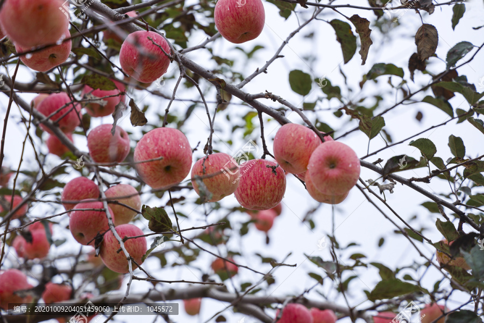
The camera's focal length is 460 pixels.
The green leaf at pixel [392, 289] is how far from the cluster of apples at pixel [99, 223]?
1: 1008 millimeters
2: 2174 millimeters
3: 468 millimeters
4: 217 millimeters
3

What's farther from the viewpoint: the cluster of apples at pixel [99, 223] or the spot at pixel [129, 55]?
1: the cluster of apples at pixel [99, 223]
2: the spot at pixel [129, 55]
1

How much distance separates the camera from the green leaf at pixel [392, 289]?
1: 679 millimeters
2: 1290 millimeters
1

Estimate, in the real 3D scene, the distance from the red apple at pixel [169, 154] to the spot at pixel [129, 55].
1: 159 millimeters
2: 295 millimeters
1

Please tell me the depth of the red apple at pixel [169, 154] as seen from the camera.
1: 2895 millimeters
2: 998 millimeters
3: 586 millimeters
4: 1700 millimeters
3

